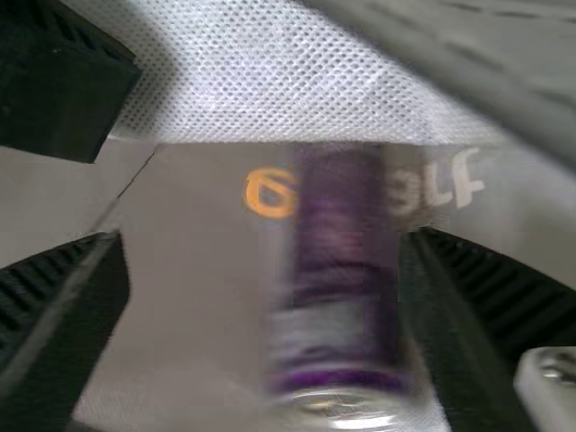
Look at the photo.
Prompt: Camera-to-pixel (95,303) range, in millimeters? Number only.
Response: 97

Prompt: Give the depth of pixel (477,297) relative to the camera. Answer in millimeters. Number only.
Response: 84

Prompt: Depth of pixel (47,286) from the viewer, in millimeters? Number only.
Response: 89

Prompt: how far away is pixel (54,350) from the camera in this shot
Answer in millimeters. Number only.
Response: 80

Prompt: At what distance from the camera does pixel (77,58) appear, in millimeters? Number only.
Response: 75

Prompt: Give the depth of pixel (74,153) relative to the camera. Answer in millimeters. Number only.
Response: 86

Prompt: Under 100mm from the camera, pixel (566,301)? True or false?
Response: true

